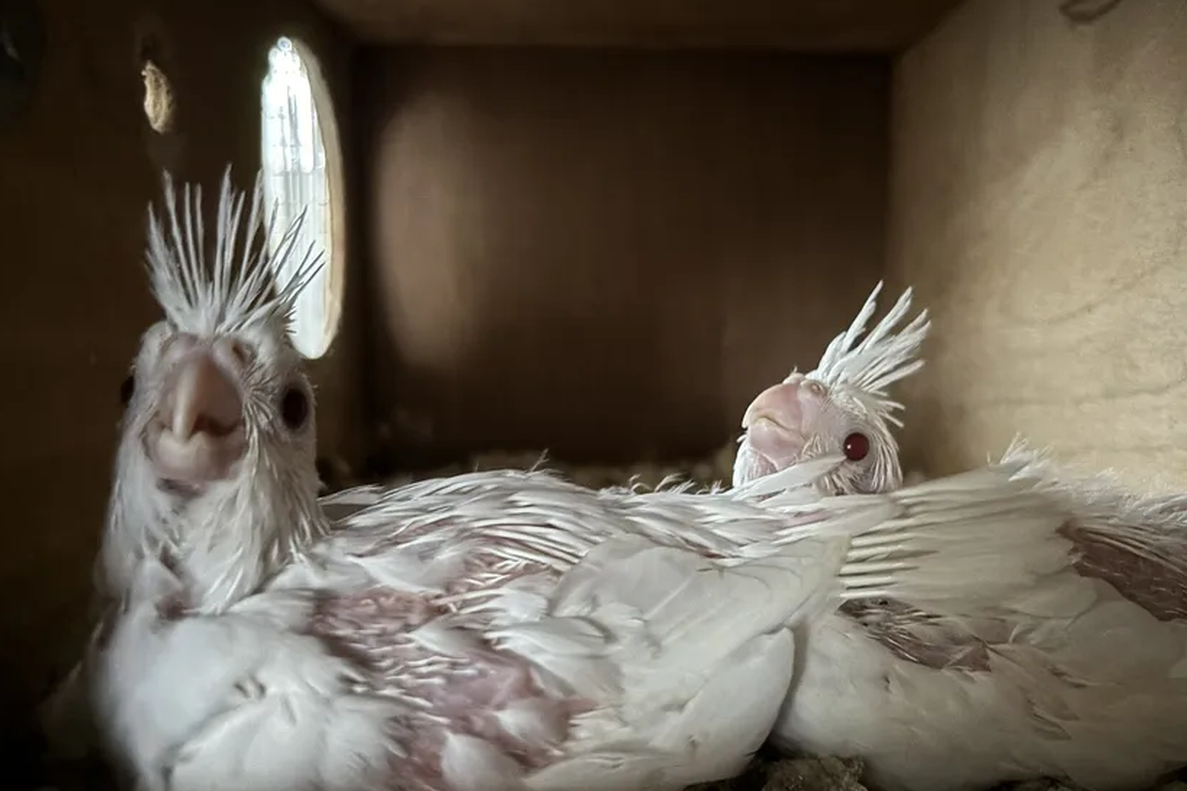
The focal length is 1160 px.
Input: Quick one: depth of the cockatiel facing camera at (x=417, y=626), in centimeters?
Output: approximately 16 cm
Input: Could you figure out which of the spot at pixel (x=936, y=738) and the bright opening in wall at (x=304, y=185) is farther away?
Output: the bright opening in wall at (x=304, y=185)
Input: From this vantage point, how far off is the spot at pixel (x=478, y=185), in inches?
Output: approximately 14 in
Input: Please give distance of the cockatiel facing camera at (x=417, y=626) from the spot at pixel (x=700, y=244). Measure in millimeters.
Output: approximately 213 mm
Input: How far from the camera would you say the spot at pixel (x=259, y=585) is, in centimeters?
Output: approximately 17 cm
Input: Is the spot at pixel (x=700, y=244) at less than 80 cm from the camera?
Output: yes
